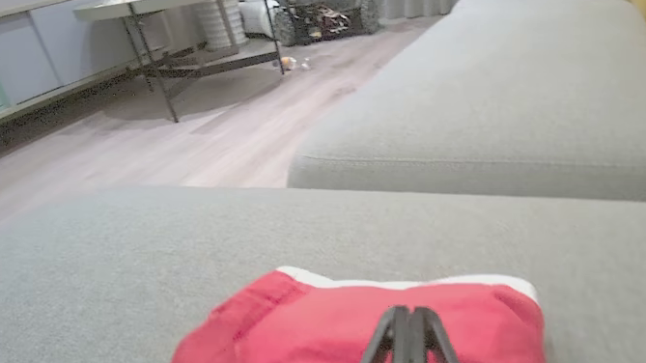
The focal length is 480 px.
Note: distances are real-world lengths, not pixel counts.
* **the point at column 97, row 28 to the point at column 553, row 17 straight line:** 219.0 centimeters.
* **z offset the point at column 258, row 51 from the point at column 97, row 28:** 74.6 centimeters.
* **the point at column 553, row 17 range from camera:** 112.0 centimeters.
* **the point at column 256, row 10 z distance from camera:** 369.0 centimeters.
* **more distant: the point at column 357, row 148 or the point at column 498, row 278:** The point at column 357, row 148.
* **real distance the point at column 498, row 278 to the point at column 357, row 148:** 44.3 centimeters.
